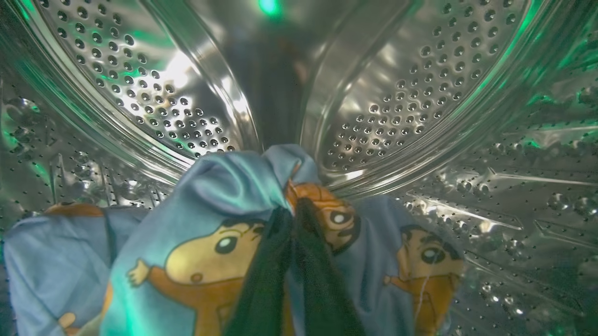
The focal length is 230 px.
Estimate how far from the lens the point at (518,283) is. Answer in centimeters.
approximately 16.1 cm
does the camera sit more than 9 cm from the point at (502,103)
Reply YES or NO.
YES
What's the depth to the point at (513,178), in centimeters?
approximately 18.5 cm
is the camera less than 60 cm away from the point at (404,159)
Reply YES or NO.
YES
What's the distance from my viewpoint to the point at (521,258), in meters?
approximately 0.165 m
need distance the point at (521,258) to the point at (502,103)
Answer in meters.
approximately 0.137 m
